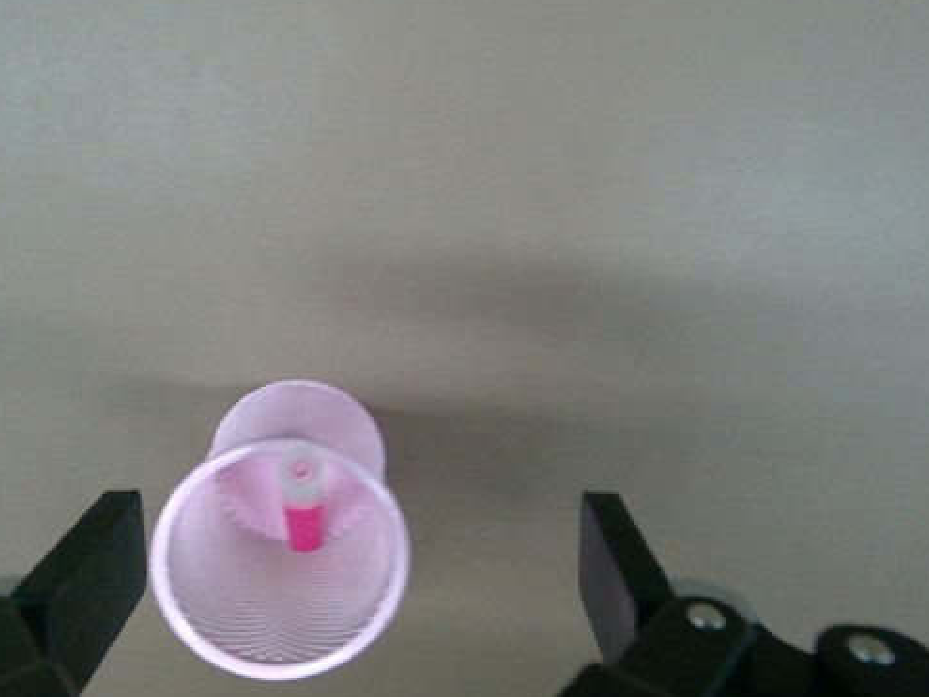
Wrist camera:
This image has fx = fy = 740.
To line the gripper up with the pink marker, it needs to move 0.026 m left.
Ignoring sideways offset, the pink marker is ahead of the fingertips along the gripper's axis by 0.081 m.
